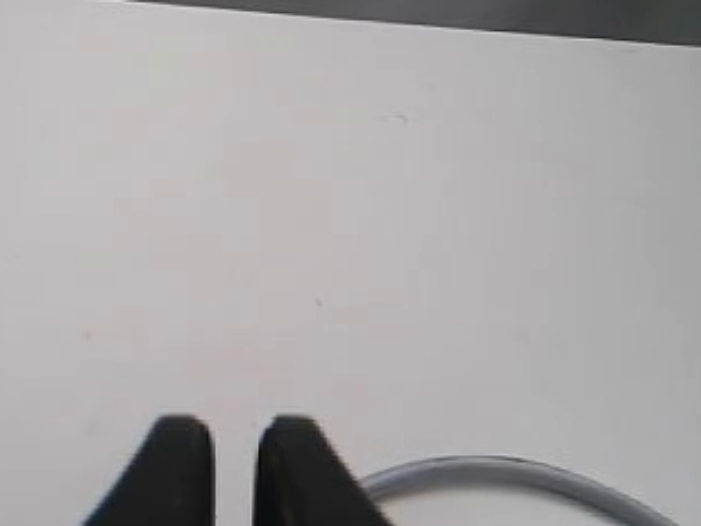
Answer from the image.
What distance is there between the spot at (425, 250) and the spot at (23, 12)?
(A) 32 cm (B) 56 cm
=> A
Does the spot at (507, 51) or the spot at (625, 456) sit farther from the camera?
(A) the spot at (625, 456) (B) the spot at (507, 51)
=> B
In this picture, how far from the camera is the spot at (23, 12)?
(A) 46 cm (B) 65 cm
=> B
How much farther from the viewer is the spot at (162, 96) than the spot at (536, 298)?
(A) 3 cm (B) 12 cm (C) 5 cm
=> B
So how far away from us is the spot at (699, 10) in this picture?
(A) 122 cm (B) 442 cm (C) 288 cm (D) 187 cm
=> A
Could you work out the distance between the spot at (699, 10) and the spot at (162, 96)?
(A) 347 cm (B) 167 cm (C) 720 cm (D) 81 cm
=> D
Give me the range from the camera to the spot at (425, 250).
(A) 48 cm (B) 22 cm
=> A
